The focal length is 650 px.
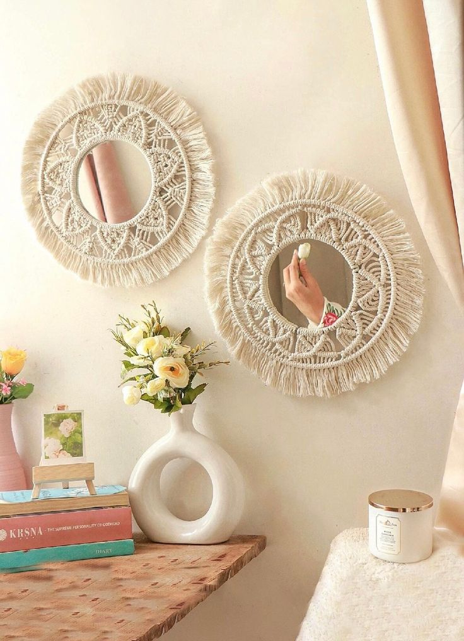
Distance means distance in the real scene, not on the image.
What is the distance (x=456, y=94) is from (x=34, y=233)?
100 cm

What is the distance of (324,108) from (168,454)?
0.84 metres

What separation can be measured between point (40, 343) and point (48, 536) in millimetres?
503

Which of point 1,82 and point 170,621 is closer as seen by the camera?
point 170,621

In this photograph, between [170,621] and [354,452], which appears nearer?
[170,621]

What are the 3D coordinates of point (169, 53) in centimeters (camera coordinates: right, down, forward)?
(-15, -62, 153)

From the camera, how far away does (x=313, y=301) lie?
55.7 inches

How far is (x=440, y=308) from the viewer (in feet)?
4.53

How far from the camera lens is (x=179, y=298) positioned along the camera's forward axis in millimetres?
1543

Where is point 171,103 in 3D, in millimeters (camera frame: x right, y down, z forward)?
(-140, -501, 1507)

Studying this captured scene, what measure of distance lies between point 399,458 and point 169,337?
1.88 ft

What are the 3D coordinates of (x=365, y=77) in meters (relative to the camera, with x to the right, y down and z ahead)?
(0.29, -0.53, 1.42)

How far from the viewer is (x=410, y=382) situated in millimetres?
1403

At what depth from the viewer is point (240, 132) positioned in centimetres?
149

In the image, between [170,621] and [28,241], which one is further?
[28,241]

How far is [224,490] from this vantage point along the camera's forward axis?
4.56 ft

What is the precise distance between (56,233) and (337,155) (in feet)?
2.26

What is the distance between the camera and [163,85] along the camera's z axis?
4.99ft

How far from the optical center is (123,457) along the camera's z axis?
1580mm

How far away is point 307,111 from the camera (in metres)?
1.45

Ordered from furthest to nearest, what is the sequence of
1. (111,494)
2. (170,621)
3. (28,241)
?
(28,241) → (111,494) → (170,621)

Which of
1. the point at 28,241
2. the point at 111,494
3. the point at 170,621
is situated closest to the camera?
the point at 170,621

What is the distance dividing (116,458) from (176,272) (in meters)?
0.47
